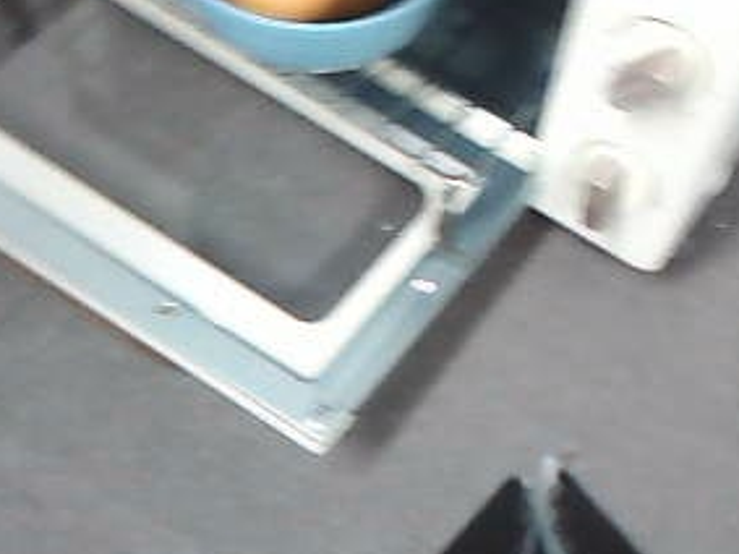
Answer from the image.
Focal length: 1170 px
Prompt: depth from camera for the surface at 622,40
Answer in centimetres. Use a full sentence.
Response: The camera is separated from the surface at 622,40 by 42.0 cm.

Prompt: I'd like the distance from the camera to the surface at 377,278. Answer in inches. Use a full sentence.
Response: Measured from the camera, the surface at 377,278 is 19.6 in away.

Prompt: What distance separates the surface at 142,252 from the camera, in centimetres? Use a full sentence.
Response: The camera sees the surface at 142,252 at a depth of 49.3 cm.

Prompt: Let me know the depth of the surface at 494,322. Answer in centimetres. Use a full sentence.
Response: From where the picture was taken, the surface at 494,322 is about 53.5 cm away.

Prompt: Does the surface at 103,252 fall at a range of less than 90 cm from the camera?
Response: Yes

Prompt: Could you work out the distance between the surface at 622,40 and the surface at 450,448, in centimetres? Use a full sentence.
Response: The estimated distance from the surface at 450,448 to the surface at 622,40 is 18.9 cm.

